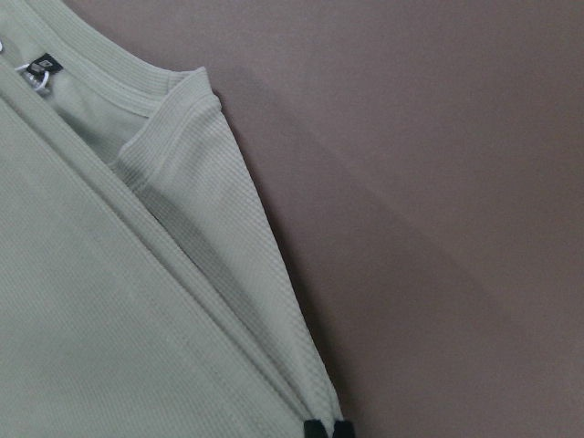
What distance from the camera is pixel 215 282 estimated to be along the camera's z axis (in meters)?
0.19

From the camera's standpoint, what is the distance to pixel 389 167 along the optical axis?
0.20m

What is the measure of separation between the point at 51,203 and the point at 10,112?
6.1cm

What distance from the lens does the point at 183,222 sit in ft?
0.70

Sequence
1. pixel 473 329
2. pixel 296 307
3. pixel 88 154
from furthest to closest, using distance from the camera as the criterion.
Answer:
pixel 88 154 → pixel 473 329 → pixel 296 307

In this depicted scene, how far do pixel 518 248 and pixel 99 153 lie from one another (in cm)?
21.4

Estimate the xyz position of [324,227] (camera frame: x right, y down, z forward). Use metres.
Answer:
(0.015, 0.005, 0.203)

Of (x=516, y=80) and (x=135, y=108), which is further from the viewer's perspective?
(x=135, y=108)

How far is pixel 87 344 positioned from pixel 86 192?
73 mm

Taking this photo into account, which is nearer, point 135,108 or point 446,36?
point 446,36

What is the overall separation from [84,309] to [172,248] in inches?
2.06

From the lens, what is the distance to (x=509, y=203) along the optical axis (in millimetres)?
193

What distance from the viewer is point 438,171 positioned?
19.9cm

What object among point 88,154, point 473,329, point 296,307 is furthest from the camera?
point 88,154

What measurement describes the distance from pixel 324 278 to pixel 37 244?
0.15 metres

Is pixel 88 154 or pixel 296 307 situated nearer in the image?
pixel 296 307

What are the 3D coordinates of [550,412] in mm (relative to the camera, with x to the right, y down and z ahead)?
(113, 86, 184)

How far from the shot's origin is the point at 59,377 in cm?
19.7

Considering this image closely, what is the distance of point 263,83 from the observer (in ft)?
0.70

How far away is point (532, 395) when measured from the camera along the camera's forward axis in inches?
7.33

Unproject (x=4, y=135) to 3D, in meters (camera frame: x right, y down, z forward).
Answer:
(-0.160, -0.046, 0.233)

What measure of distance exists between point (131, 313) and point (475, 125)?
7.14 inches

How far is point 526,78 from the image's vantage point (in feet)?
0.64
